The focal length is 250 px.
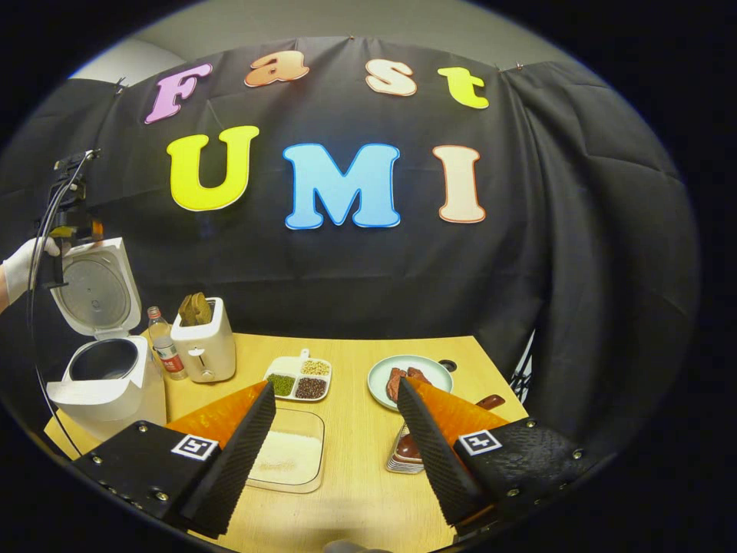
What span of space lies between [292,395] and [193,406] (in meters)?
0.233

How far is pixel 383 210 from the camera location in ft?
2.376

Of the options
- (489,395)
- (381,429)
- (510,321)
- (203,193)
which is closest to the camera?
(381,429)

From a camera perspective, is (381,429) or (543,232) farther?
(543,232)

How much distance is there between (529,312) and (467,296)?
257 mm

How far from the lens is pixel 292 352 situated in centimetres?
63.0

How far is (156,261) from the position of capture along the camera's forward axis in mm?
629

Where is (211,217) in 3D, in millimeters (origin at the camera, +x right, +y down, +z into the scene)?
(-488, -217, 649)

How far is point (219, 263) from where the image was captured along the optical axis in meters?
0.693

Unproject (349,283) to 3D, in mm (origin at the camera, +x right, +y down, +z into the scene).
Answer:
(-58, 26, 769)

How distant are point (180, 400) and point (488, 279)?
99.7 cm

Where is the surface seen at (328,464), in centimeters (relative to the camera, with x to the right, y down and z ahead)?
(-5.1, 35.8, 29.9)

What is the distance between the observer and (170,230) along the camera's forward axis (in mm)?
623

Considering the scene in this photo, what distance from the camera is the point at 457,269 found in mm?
787

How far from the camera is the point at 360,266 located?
0.758 m

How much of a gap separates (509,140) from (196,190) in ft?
3.736

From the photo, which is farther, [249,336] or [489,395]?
[249,336]

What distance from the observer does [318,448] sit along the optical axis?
1.062ft

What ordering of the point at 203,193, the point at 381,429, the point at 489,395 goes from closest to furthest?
1. the point at 381,429
2. the point at 489,395
3. the point at 203,193

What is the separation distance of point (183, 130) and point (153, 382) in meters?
0.873

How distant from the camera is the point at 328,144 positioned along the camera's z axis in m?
0.646

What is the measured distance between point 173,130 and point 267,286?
0.747 meters
